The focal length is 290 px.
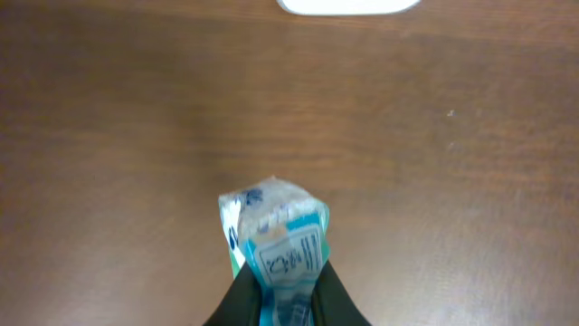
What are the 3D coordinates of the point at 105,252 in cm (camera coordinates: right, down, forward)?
(-12.8, 6.1, 20.1)

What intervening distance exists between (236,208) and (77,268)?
0.599 ft

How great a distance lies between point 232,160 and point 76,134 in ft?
0.361

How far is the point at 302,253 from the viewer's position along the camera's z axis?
0.074 meters

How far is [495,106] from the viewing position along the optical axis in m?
0.208

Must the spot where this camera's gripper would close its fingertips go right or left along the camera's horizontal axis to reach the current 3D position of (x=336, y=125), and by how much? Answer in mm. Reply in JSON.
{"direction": "right", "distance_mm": 33}

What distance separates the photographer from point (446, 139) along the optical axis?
0.207 meters

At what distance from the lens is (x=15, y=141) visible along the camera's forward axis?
20.1 cm

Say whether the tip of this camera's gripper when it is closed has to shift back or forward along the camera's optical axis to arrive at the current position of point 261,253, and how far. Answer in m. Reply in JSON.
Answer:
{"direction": "back", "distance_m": 0.022}

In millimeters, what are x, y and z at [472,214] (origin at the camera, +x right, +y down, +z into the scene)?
(129, 36, 207)

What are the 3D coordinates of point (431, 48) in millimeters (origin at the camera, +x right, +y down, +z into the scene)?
(100, -82, 207)

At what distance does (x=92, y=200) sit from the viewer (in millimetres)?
201

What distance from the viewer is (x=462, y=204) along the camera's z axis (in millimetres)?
207

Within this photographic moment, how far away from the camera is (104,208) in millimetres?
202

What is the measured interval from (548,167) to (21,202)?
1.220 ft

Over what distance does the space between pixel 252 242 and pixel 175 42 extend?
0.593 ft

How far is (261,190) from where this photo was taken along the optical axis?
0.087 metres

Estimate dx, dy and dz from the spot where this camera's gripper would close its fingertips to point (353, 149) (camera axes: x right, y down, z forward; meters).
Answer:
(0.045, -0.043, 0.110)

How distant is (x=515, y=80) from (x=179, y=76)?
0.238 metres

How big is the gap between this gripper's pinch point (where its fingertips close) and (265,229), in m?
0.027

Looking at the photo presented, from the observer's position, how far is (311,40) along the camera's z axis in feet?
0.674

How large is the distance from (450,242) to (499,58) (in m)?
0.136
